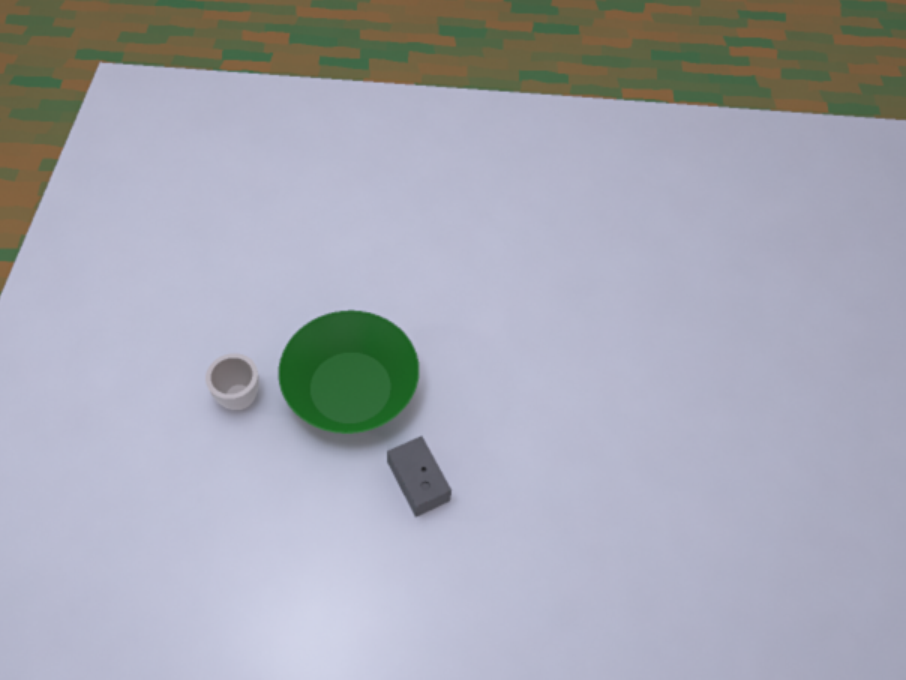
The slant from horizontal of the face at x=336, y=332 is 54 deg.
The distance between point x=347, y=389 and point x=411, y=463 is 11.2 cm.
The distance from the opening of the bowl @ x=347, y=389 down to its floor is 3.7 cm.
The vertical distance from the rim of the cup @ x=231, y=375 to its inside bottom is 4.0 cm.
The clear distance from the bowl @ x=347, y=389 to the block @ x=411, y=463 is 2.4 cm.
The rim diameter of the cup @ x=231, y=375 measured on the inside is 4.0 cm.
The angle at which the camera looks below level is 58 deg.
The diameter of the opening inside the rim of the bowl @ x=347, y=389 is 13.3 cm.
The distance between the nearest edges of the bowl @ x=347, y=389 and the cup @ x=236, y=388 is 1.9 cm.
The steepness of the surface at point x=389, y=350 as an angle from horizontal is 54 deg.
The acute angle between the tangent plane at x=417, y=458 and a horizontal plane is 0 deg.
